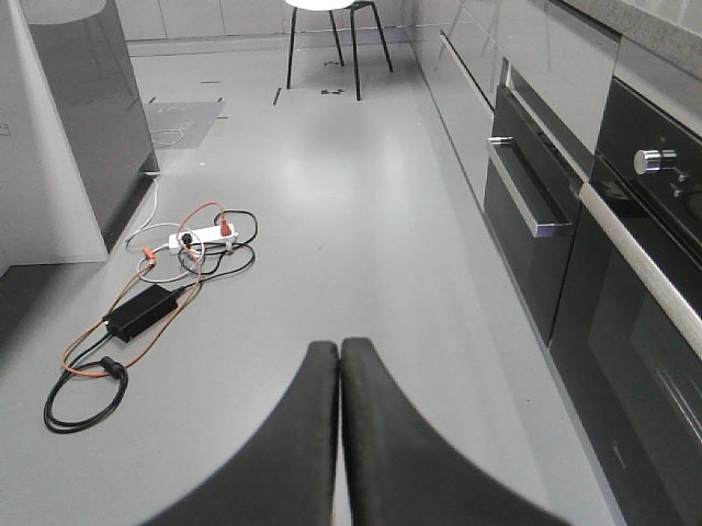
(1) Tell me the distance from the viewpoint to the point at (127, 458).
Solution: About 113.7 cm.
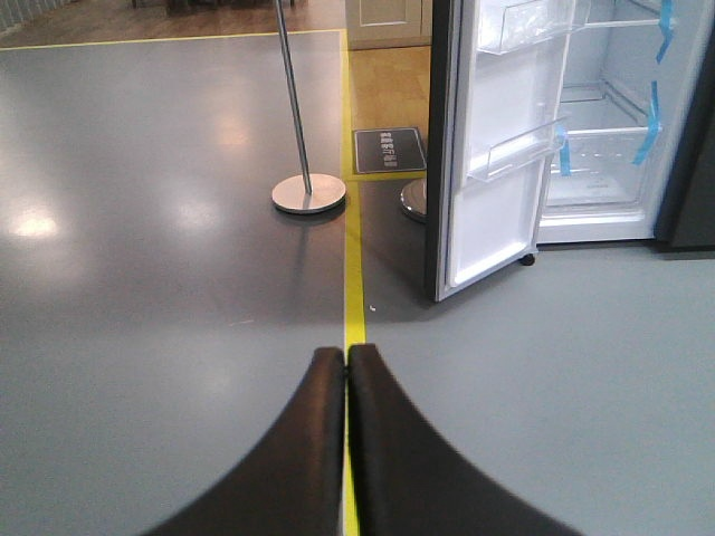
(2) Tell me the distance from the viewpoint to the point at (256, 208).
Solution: About 200.8 cm.
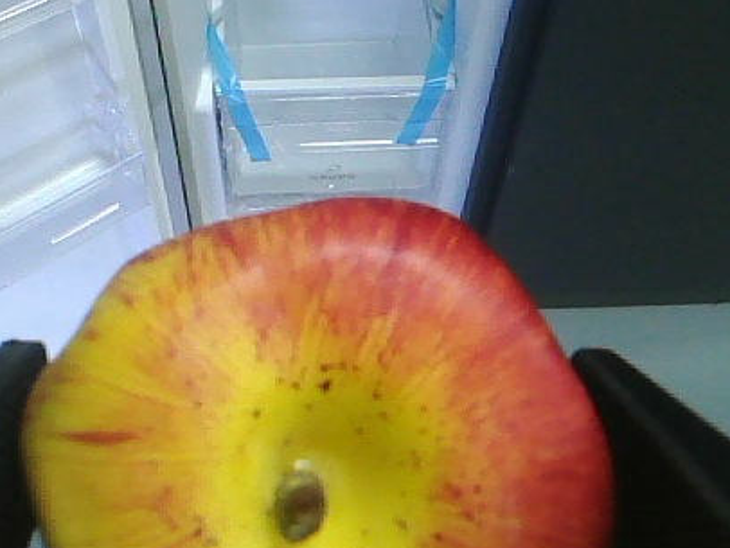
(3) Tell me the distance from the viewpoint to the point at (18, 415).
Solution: About 10.0 cm.
